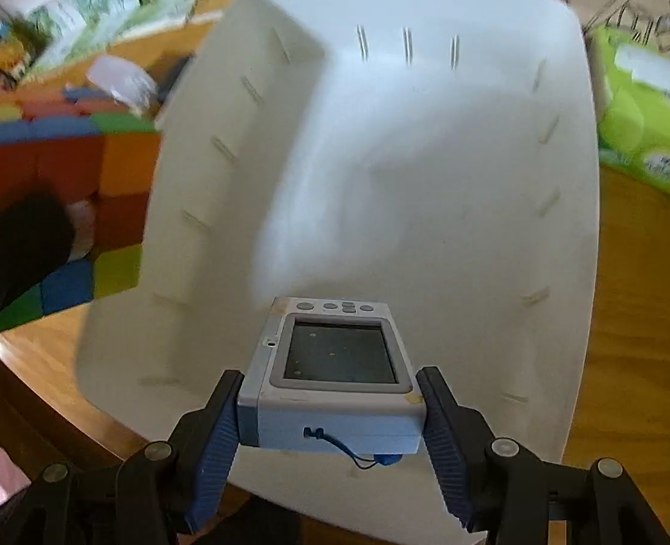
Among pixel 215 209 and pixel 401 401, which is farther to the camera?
pixel 215 209

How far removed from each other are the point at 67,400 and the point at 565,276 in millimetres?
383

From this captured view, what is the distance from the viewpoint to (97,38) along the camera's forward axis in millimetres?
413

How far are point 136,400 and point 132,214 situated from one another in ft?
0.445

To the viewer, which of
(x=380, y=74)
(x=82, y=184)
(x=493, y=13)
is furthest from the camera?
(x=380, y=74)

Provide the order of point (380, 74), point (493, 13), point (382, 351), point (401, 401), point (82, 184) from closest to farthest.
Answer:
point (82, 184) < point (401, 401) < point (382, 351) < point (493, 13) < point (380, 74)

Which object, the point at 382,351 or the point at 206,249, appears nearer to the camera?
the point at 382,351

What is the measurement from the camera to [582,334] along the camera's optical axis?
117 mm

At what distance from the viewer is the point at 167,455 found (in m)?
0.074

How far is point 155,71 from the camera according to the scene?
338 millimetres

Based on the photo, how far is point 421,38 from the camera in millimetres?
238

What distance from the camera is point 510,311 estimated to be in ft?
0.672

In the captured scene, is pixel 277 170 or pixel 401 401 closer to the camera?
pixel 401 401

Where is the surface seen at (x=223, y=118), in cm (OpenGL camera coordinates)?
(-8.0, 11.1, -24.4)

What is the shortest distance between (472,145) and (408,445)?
0.209 metres

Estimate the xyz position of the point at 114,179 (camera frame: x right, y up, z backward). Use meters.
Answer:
(-0.060, 0.025, -0.086)

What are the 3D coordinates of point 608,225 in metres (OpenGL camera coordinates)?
(0.186, 0.033, -0.203)

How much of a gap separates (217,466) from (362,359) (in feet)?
0.201

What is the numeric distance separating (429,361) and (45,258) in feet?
0.643

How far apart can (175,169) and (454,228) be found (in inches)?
7.09

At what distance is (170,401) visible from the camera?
0.203m

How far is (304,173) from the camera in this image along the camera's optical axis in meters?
0.258

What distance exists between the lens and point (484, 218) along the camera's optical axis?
223 millimetres
